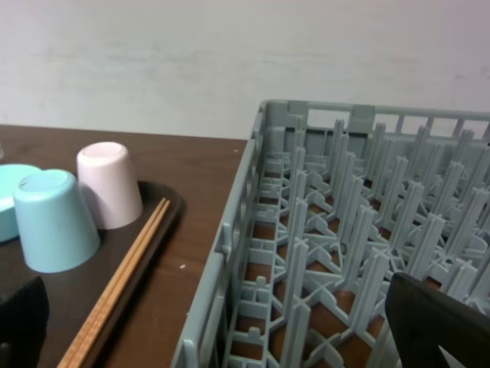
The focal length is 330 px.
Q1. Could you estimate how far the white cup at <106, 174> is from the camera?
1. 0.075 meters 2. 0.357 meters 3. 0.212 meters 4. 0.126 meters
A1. 2

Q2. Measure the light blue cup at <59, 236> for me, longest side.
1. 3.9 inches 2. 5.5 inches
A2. 1

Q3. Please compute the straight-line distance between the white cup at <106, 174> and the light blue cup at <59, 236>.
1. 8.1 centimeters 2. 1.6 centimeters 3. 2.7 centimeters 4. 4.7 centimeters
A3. 1

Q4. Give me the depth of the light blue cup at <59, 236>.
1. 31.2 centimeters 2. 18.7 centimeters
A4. 1

